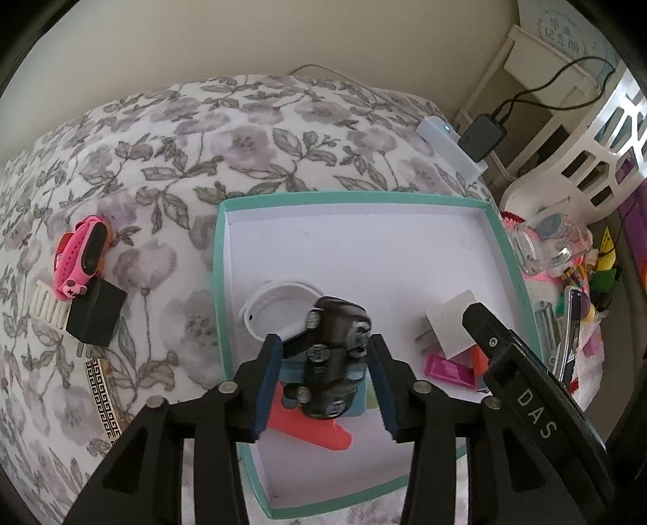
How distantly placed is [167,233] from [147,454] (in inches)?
7.32

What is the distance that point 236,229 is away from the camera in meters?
0.191

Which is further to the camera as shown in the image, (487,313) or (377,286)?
(377,286)

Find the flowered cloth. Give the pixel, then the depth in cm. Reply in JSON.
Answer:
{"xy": [251, 133], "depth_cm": 23.6}

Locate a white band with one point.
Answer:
(273, 297)

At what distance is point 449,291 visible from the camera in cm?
21.1

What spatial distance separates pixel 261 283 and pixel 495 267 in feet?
0.834

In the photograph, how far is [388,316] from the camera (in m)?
0.191

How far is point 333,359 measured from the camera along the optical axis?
4.54 inches

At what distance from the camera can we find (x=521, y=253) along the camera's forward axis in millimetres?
267

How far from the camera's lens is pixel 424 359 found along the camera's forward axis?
0.601 feet

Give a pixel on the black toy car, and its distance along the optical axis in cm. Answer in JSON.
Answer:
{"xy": [333, 363], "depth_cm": 11.5}

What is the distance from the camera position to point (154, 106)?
0.781 ft

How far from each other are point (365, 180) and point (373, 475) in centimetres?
27.2

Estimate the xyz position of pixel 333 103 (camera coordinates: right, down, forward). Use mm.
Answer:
(16, -246, 288)

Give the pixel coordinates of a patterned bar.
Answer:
(103, 397)

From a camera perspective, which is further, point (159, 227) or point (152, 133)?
point (152, 133)

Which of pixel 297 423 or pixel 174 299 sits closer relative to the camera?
pixel 297 423

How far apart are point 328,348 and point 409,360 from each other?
98 mm

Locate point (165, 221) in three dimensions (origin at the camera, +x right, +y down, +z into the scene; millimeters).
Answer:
(-137, -49, 183)

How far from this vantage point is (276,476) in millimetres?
132

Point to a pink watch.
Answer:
(81,256)

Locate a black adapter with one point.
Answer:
(94, 317)
